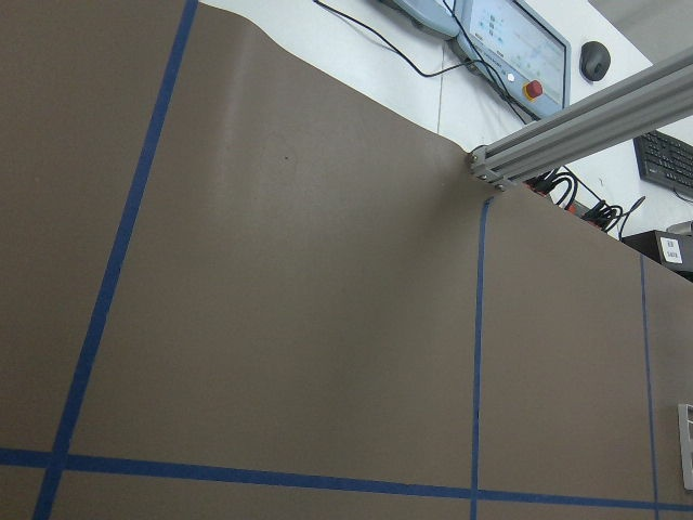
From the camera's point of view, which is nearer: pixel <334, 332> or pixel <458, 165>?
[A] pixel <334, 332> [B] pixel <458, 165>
A
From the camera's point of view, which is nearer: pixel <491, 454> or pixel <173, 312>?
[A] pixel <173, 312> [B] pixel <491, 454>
A
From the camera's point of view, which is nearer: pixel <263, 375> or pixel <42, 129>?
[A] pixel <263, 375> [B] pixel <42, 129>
B
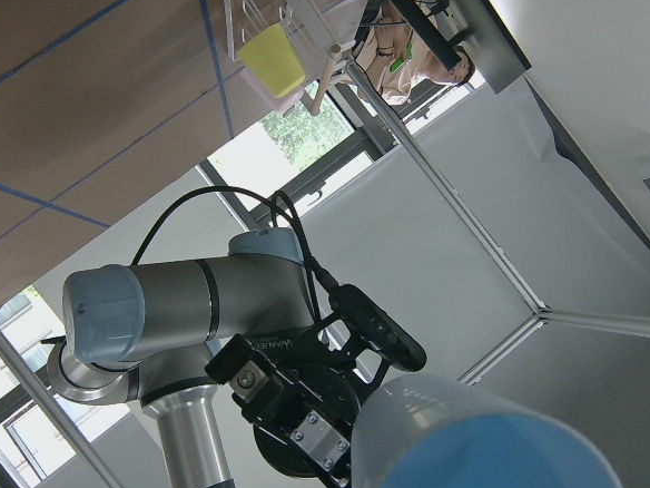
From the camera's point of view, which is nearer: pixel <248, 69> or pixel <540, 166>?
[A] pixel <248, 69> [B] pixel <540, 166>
A
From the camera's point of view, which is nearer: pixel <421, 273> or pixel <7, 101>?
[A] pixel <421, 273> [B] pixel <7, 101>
B
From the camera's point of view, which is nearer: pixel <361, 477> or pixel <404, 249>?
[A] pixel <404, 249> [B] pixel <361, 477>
B
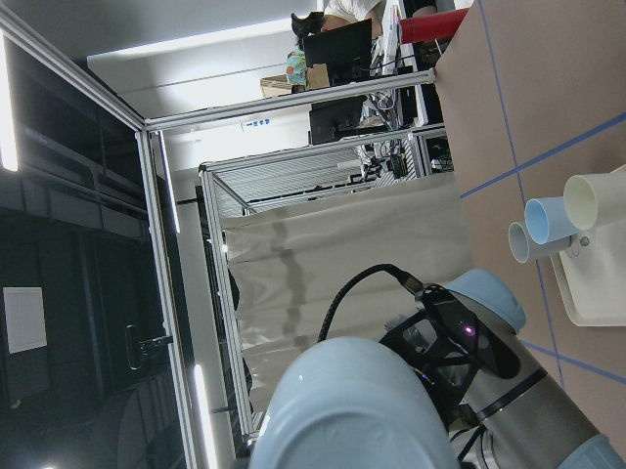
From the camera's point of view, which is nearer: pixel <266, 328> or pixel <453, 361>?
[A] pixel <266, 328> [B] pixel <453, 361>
B
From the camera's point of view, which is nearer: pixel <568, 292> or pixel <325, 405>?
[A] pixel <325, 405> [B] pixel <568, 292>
A
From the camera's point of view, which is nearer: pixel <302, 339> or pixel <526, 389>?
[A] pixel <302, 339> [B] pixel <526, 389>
B
